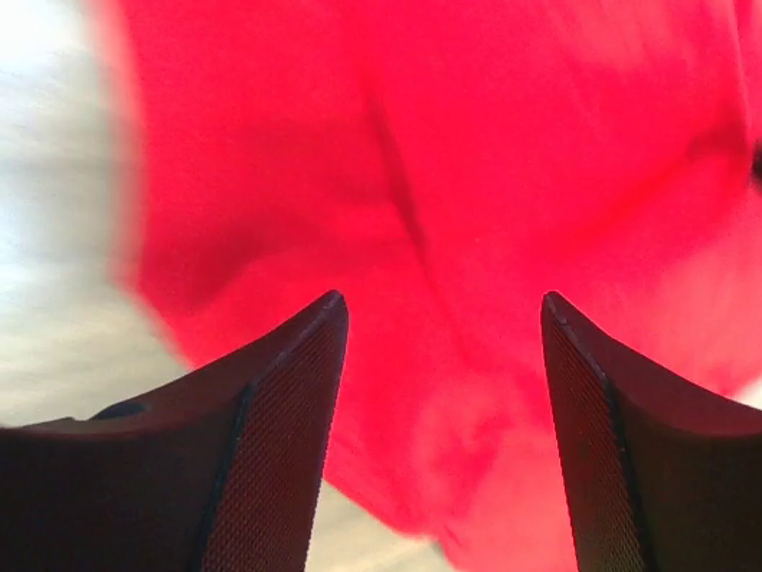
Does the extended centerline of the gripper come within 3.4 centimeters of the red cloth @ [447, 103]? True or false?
true
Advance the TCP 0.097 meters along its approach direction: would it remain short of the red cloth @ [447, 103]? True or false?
false
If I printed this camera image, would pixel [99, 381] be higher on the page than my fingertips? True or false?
false
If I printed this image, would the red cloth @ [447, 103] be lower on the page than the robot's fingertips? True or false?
false
